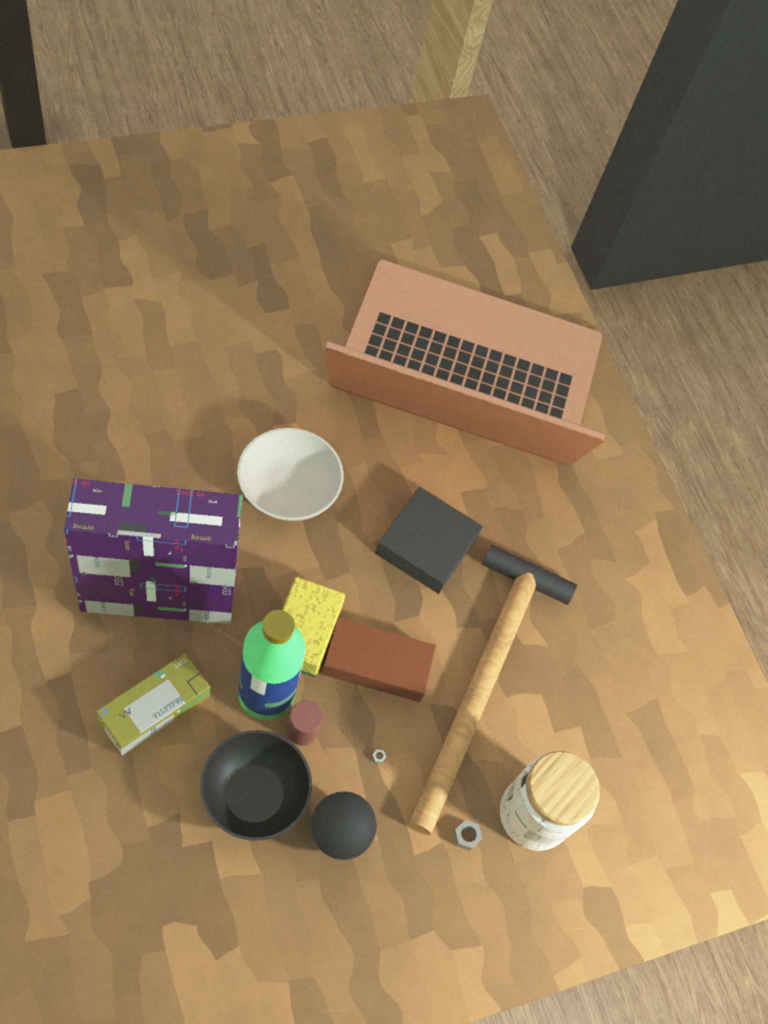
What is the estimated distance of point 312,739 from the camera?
1226 millimetres

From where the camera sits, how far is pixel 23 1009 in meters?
1.08

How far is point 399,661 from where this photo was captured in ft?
4.15

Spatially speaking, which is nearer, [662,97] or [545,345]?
[545,345]

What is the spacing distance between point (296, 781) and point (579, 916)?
12.66 inches

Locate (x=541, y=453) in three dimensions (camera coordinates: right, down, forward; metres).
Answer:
(0.194, -0.072, 1.435)

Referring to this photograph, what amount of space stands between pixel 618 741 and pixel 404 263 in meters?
0.69

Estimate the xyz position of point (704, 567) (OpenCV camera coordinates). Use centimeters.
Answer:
(38.9, 6.7, 141.4)

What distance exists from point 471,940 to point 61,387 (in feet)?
2.57

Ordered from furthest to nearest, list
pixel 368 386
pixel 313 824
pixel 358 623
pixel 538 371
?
pixel 538 371, pixel 368 386, pixel 358 623, pixel 313 824

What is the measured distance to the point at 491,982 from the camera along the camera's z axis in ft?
3.78

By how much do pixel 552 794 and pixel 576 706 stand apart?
187 millimetres

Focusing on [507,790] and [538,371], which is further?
[538,371]

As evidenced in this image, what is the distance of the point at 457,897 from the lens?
1.19 meters

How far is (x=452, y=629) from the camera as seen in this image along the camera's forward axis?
1325 mm

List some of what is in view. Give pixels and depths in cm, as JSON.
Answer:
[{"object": "laptop", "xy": [472, 358], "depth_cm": 149.5}]

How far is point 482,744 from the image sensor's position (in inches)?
49.83

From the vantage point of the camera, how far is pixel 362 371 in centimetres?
131.0
